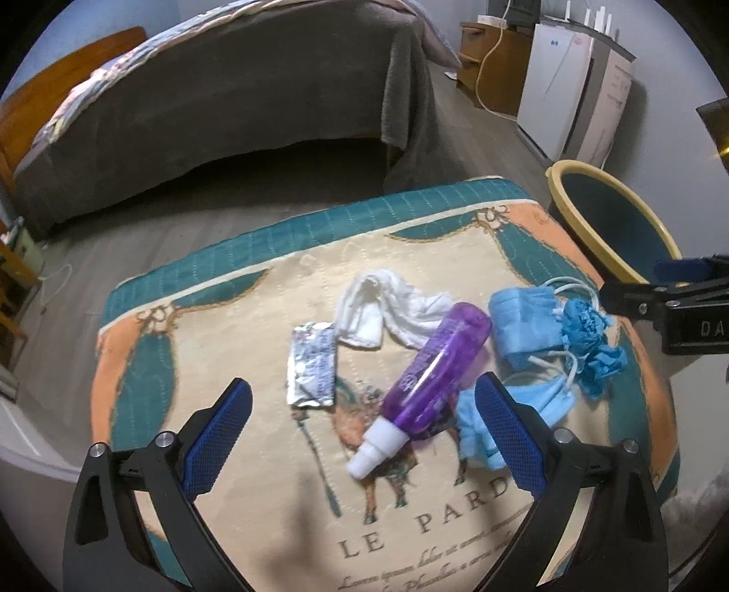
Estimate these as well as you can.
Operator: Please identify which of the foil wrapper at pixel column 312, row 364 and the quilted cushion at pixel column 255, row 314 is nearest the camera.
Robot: foil wrapper
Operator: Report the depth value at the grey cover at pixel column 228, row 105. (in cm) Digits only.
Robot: 46.1
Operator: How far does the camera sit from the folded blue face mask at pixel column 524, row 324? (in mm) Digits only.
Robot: 157
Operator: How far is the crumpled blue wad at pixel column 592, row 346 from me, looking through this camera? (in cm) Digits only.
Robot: 14.9
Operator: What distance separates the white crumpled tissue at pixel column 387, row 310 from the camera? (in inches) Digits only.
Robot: 7.6
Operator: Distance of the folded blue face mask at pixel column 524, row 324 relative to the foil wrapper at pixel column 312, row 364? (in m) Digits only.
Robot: 0.139
